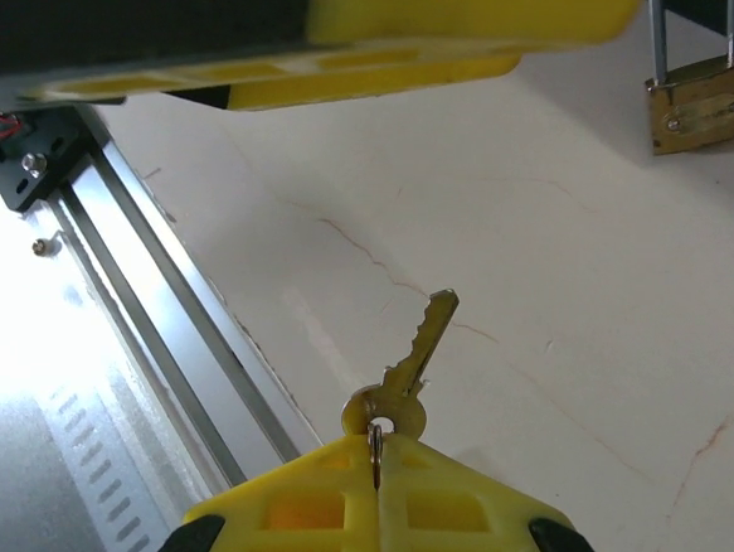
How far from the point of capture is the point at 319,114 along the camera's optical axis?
0.239 m

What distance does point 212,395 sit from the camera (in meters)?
0.236

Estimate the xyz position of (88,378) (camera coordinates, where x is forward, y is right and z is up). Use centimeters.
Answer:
(26.6, -15.2, -5.6)

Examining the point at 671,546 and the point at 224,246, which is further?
the point at 224,246

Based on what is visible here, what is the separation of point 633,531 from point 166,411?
0.207m

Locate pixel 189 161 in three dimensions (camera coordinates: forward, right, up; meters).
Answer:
(0.264, -0.095, 0.061)

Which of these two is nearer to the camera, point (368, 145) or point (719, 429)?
point (719, 429)

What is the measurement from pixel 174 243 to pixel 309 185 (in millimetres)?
82

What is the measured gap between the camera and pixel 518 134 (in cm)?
20.2

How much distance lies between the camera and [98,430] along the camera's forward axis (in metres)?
0.258

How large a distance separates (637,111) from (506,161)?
51 mm

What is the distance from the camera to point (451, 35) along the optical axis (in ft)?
0.118

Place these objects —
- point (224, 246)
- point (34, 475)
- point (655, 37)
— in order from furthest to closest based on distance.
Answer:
1. point (34, 475)
2. point (224, 246)
3. point (655, 37)

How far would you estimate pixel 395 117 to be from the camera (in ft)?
0.733

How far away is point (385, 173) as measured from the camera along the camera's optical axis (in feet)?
0.725

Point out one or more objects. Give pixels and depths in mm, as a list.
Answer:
- metal rail (160,348): 252 mm
- key (422,348): 91 mm
- padlock (700,98): 159 mm

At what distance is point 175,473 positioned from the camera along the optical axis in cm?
23.4

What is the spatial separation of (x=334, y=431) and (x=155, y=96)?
0.211 meters
